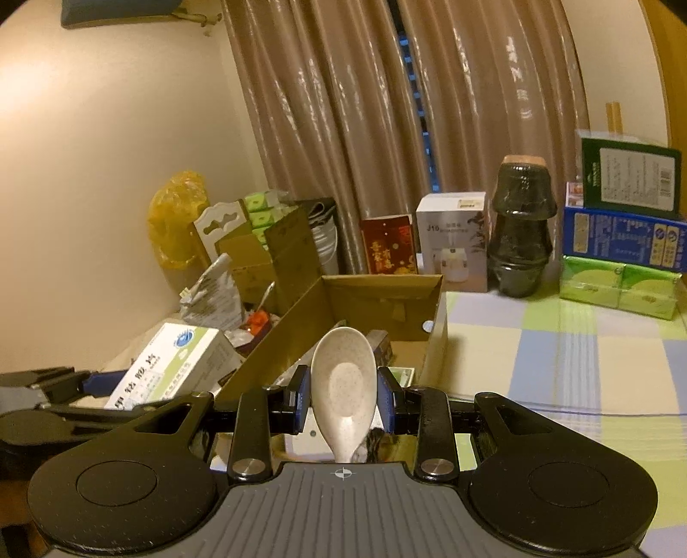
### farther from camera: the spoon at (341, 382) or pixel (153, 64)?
pixel (153, 64)

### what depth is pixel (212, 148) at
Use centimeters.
164.0cm

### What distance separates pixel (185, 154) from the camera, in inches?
58.9in

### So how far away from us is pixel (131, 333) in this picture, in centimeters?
136.6cm

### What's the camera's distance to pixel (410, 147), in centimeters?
145.1cm

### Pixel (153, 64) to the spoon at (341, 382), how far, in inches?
77.3in

